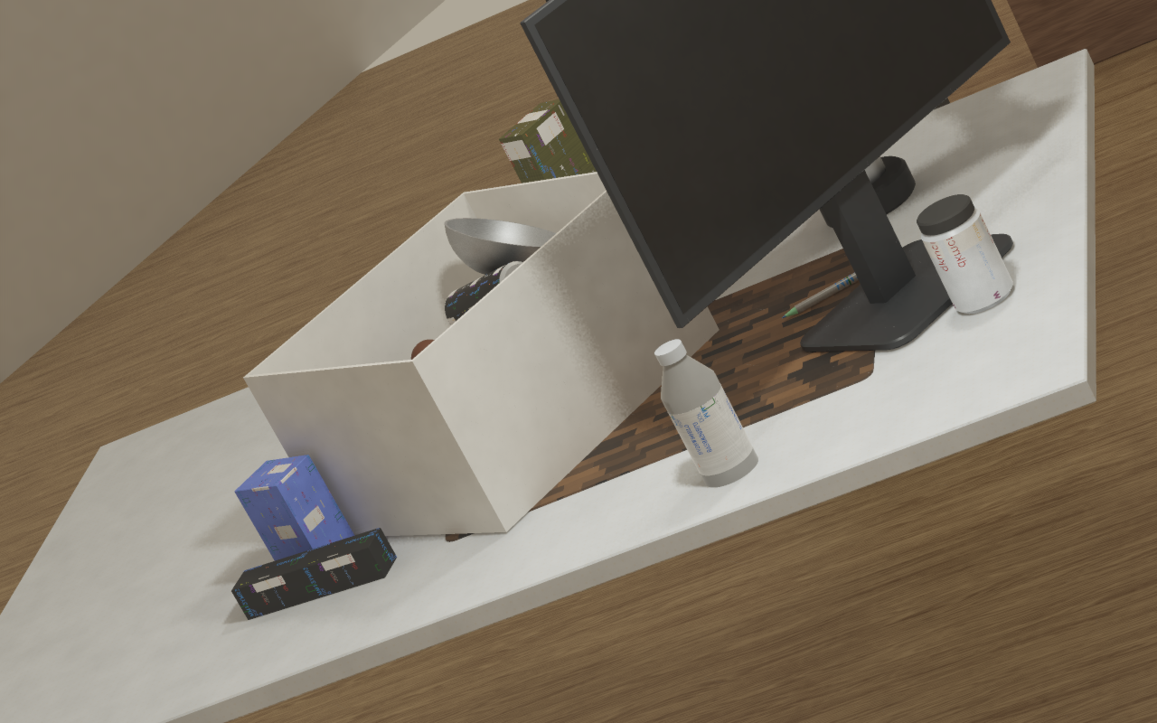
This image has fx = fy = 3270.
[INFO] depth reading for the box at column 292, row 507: 363 cm
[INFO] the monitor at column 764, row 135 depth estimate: 344 cm
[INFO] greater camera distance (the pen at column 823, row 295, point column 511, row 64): point column 511, row 64
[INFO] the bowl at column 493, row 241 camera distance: 367 cm
